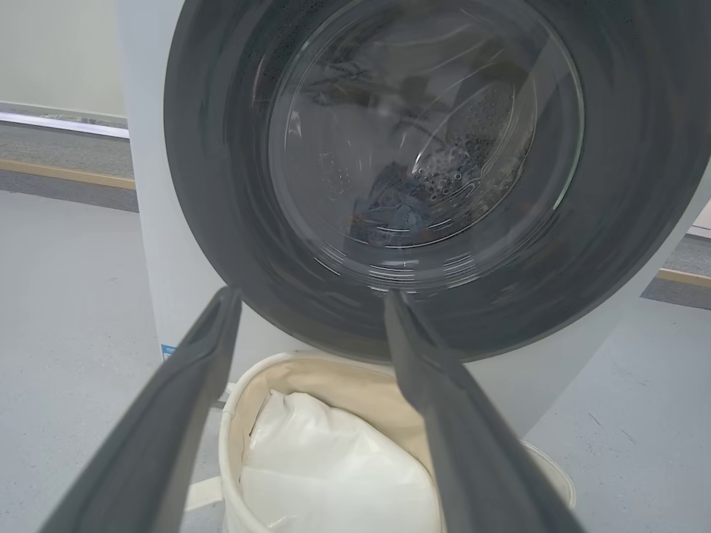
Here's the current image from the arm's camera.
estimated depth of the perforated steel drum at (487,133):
39.1 cm.
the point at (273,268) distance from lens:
42.6 cm.
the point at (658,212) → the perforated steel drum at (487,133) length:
17.2 cm.
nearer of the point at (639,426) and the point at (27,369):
The point at (27,369).
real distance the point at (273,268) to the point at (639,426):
85.6 cm.
